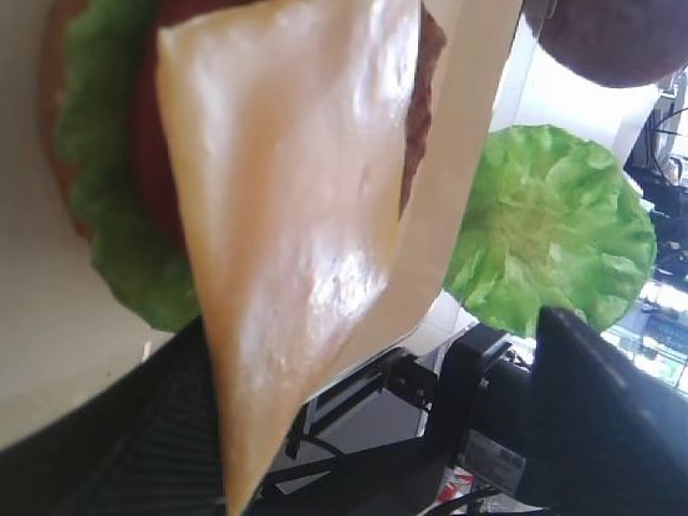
how much do we shift the wrist sideways to center the fingers on the cheese @ (285, 168)
Answer in a sentence.
The left/right gap between the gripper fingers and the cheese @ (285, 168) measures 1.8 cm left.

How far should the fingers shift up or down, in the wrist frame, to be in line with the cheese @ (285, 168)? Answer in a sentence.
The end-effector-frame vertical offset from the gripper line to the cheese @ (285, 168) comes out to 3.6 cm up.

